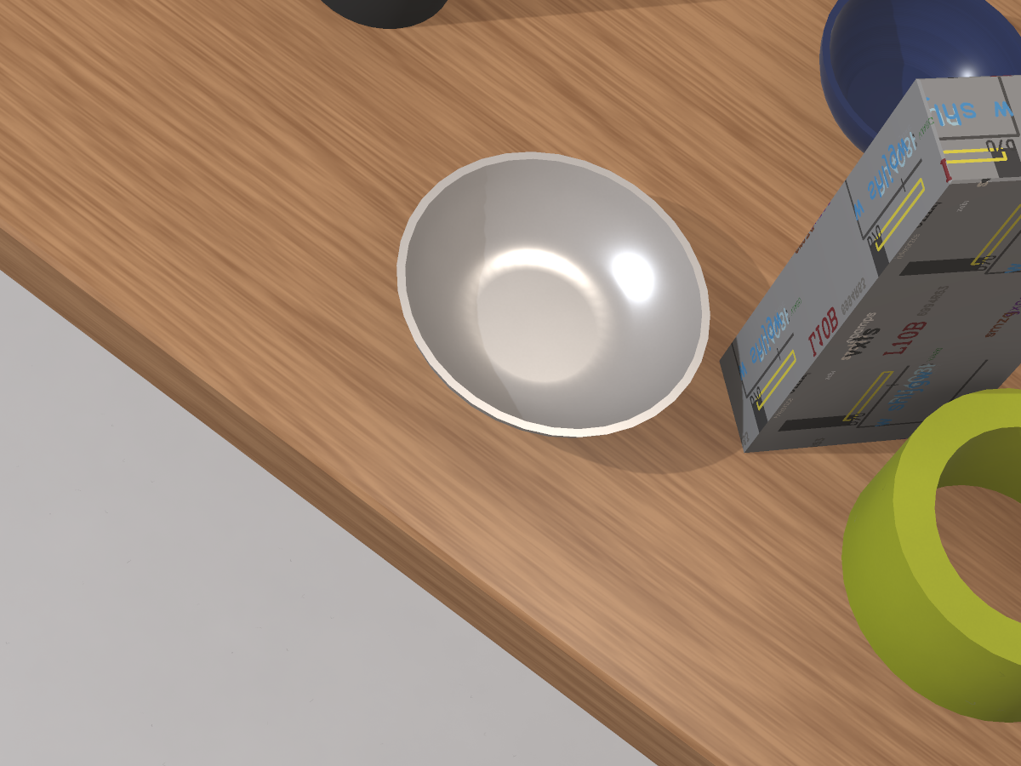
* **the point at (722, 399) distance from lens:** 94.7 cm
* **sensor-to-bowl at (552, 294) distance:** 94.4 cm
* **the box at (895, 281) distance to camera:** 83.4 cm
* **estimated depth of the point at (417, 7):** 97.6 cm
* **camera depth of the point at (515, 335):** 93.2 cm
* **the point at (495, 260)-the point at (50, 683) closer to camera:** The point at (495, 260)
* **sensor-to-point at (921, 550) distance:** 88.2 cm
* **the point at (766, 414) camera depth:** 91.8 cm
